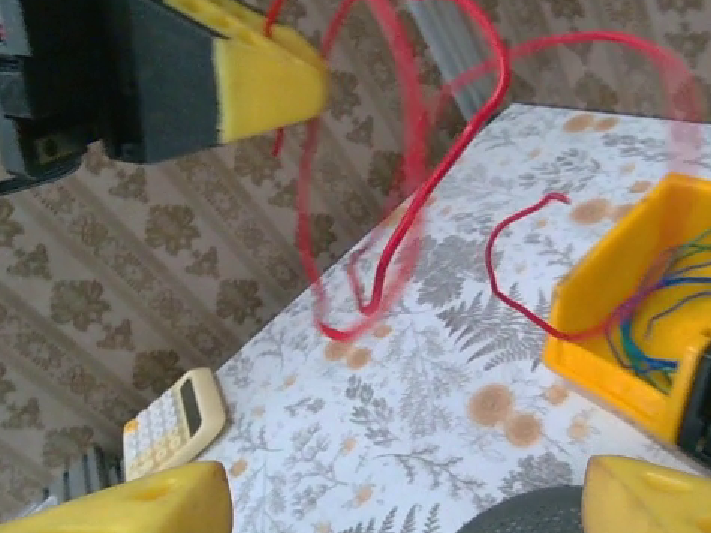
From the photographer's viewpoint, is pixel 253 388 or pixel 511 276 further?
pixel 253 388

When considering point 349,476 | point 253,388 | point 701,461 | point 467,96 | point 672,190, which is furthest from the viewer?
point 467,96

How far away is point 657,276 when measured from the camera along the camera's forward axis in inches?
18.19

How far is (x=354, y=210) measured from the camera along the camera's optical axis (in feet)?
2.838

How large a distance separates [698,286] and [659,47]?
27.5 centimetres

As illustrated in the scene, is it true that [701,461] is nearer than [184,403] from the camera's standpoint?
Yes

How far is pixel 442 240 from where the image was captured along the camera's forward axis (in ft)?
2.282

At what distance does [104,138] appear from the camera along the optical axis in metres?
0.228

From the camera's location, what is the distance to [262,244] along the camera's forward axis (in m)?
0.817

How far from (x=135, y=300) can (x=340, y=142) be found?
1.122ft

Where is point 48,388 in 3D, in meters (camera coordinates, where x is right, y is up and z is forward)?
(-0.378, -0.151, 0.747)

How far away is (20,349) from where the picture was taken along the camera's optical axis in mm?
720

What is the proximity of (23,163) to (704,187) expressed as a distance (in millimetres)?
435

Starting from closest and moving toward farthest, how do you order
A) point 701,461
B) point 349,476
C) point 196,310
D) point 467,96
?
1. point 701,461
2. point 349,476
3. point 196,310
4. point 467,96

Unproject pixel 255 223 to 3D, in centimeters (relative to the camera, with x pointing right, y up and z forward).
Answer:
(-13.4, 5.8, 80.4)

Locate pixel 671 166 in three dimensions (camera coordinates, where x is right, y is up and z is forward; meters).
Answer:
(0.322, 0.102, 0.572)

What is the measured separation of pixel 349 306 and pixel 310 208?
0.191 metres

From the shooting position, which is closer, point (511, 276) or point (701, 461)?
point (701, 461)

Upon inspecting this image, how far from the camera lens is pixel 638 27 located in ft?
1.898

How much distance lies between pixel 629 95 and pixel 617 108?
3.2 centimetres

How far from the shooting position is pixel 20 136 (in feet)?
0.659

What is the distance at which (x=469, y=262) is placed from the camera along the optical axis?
0.640 m

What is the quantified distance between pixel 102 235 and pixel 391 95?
16.79 inches
